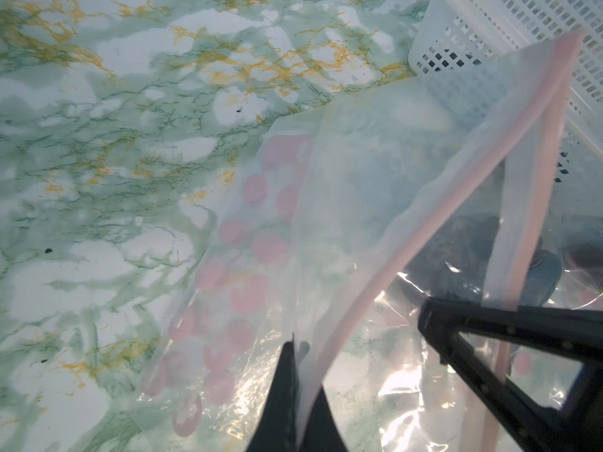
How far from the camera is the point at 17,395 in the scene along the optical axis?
0.194 meters

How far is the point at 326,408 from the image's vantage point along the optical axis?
69mm

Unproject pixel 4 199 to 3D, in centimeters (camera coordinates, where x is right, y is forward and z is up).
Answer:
(-25.7, 20.6, 2.1)

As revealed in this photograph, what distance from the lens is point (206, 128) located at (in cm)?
25.7

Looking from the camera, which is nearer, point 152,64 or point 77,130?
point 77,130

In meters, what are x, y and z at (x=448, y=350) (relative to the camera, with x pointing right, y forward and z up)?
(0.065, 0.118, -0.052)

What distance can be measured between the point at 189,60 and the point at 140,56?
1.92 inches

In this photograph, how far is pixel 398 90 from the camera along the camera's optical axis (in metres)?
0.321

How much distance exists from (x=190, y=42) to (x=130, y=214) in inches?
7.40

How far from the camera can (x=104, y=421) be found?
8.08 inches

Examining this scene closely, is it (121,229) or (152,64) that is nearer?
(121,229)

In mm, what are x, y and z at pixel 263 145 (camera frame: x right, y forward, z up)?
(-42, 269, 82)

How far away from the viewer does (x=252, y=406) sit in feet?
0.767

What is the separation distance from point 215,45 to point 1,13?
0.200 metres

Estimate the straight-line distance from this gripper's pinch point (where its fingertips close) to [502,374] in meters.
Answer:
0.092

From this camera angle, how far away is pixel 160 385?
0.218 m

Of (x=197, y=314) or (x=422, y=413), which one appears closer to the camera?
(x=197, y=314)

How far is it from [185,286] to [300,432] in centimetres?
20.0

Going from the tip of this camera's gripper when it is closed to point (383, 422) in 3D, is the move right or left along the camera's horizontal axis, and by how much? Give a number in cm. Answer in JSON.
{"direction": "right", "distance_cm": 8.3}

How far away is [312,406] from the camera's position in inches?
2.67

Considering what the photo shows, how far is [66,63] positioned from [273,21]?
0.223 m

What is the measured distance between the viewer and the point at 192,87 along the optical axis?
260mm

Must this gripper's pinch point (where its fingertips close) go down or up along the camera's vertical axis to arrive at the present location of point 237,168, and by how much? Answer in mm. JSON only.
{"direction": "up", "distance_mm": 103}

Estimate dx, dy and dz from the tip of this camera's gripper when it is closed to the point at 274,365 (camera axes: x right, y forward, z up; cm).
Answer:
(-2.2, 14.6, -7.6)
